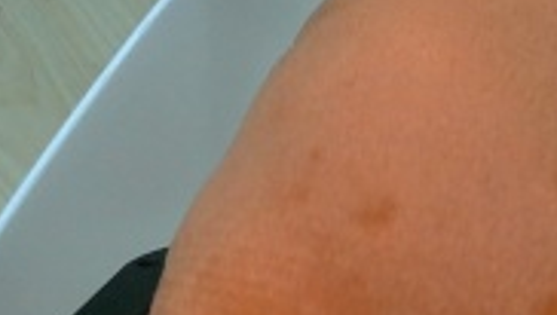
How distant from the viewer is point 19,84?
34.8cm

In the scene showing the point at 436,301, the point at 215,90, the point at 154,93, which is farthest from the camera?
the point at 215,90

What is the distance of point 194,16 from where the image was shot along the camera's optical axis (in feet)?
0.584

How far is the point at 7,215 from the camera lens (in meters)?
0.143

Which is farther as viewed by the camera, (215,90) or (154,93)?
(215,90)

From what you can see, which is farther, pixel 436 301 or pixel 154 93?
pixel 154 93

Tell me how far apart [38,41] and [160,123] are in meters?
0.205

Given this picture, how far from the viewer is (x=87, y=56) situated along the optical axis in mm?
351

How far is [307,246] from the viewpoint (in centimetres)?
6.1

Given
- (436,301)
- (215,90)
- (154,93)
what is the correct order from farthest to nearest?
(215,90)
(154,93)
(436,301)

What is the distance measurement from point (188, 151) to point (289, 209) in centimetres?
13.5

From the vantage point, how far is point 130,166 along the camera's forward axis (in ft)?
0.569

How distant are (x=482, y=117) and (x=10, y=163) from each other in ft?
0.982

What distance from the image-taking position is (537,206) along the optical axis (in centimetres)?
5.8

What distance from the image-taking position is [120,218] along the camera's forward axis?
0.578ft

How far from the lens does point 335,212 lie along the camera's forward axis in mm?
62

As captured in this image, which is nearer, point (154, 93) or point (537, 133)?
point (537, 133)

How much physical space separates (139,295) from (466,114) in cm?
4.5

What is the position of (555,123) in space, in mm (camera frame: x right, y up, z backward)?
(27, 3, -61)

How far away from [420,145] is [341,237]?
0.011 m

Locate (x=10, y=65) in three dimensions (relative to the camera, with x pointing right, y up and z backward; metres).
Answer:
(-0.128, 0.043, -0.354)

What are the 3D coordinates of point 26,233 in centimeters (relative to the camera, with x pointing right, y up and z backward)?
(-5.2, -1.6, -14.7)
